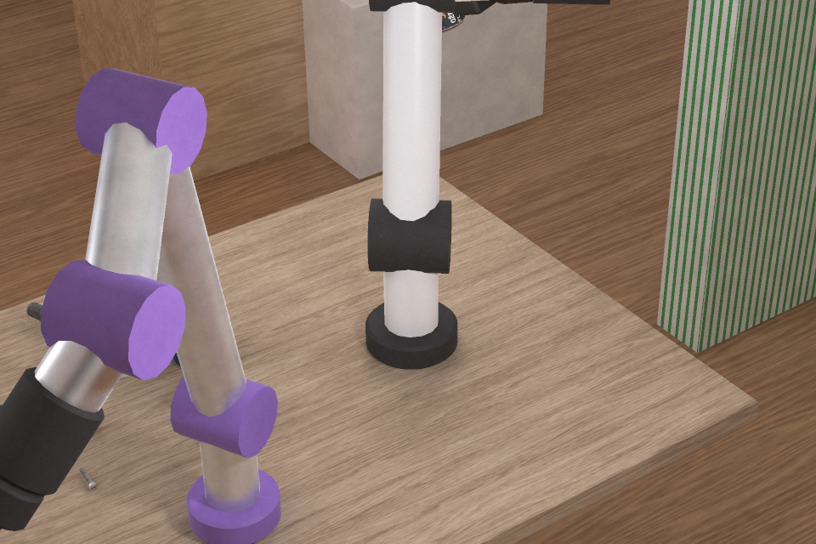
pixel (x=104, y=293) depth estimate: 1.17m
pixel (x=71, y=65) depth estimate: 4.09m
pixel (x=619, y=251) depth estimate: 3.30m
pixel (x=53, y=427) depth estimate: 1.18m
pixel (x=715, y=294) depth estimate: 2.93m
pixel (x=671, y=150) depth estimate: 3.66m
